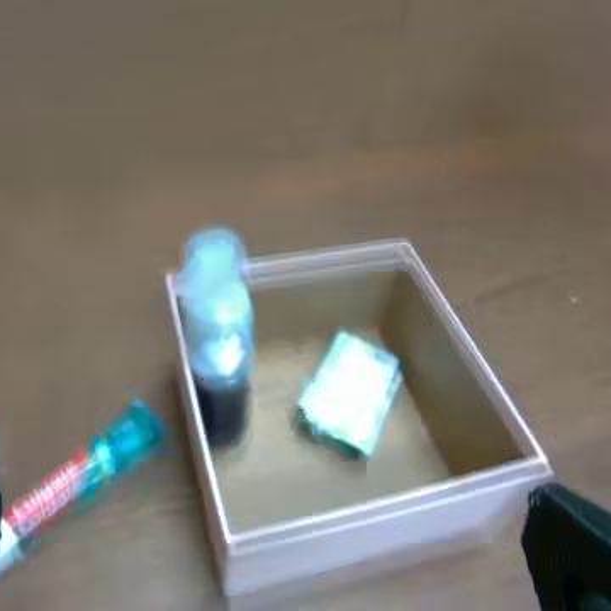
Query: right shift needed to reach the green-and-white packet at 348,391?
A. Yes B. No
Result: A
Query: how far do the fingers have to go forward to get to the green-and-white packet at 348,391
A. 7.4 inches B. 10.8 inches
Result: B
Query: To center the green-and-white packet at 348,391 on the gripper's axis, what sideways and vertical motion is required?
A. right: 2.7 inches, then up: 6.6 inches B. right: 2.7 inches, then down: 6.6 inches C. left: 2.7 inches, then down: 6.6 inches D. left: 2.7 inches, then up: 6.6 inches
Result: B
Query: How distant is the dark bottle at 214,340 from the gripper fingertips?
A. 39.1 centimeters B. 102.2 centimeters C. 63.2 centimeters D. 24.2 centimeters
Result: D
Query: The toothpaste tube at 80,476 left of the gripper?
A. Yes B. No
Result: A
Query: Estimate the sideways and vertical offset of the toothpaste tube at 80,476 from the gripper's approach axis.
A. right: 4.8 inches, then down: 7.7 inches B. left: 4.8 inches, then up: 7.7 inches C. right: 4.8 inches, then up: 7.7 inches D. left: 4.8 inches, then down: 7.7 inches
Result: D
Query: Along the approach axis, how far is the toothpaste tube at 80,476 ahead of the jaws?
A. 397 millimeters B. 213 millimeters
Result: B
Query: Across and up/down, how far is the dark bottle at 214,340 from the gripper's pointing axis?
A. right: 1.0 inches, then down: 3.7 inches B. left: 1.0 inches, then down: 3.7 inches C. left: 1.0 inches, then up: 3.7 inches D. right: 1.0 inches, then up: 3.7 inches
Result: B
